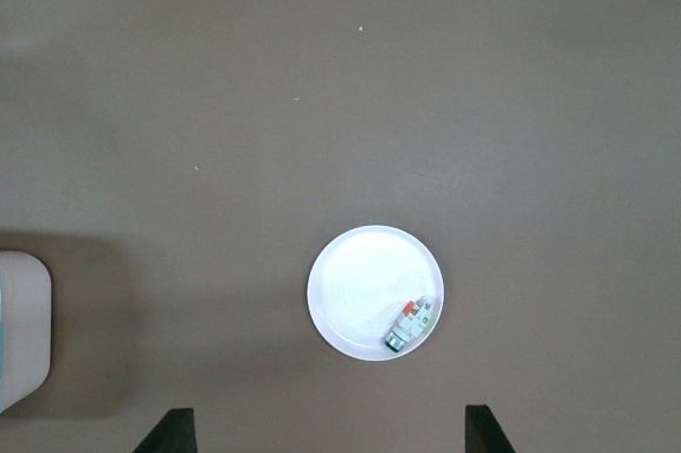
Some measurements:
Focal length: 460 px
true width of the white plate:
19 centimetres
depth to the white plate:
63 centimetres
